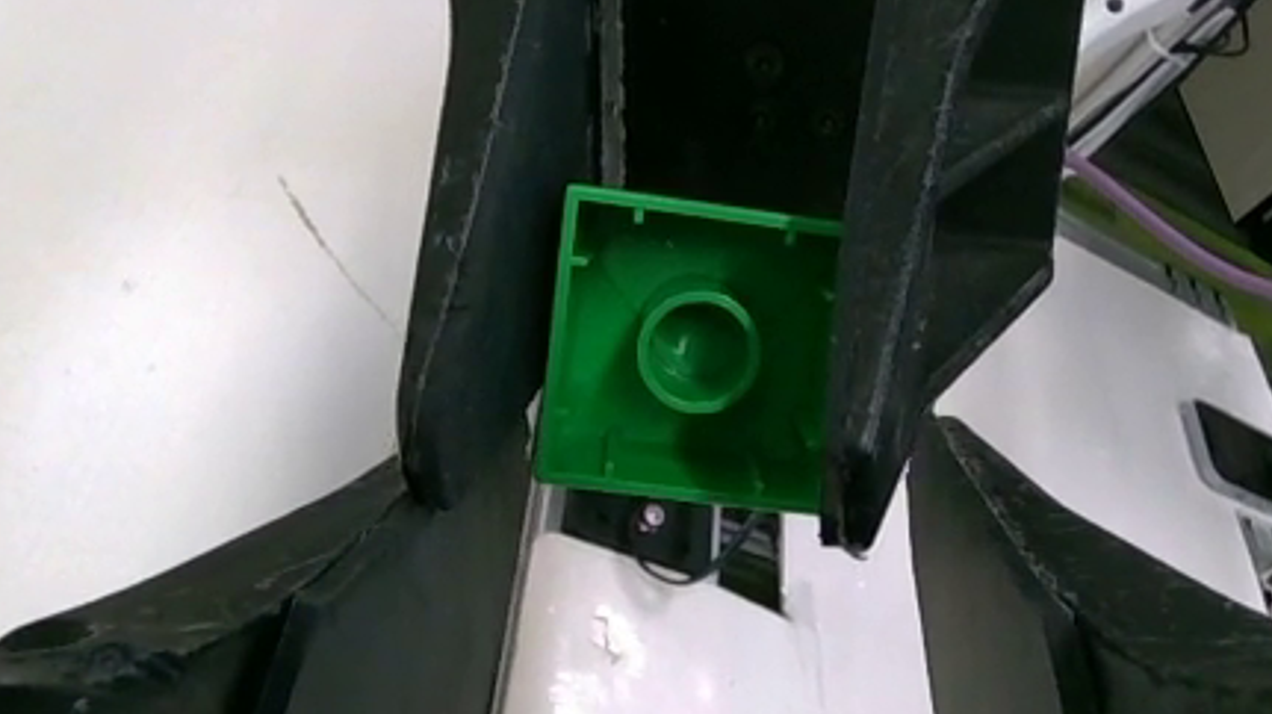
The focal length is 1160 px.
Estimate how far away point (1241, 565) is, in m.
0.770
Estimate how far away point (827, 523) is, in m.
0.105
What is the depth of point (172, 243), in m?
0.479
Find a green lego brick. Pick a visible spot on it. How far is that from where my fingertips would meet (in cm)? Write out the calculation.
Where the fingertips would meet: pixel (708, 435), depth ≈ 14.9 cm
Green lego brick: pixel (692, 308), depth ≈ 12.6 cm
Forward = object depth − fingertip depth = 12.6 − 14.9 = -2.3 cm
Right of the fingertips ≈ -0.1 cm
Down from the fingertips ≈ -1.6 cm
Total distance = √(forward² + right² + down²) = √((-2.3)² + (-0.1)² + (-1.6)²) = 2.8 cm
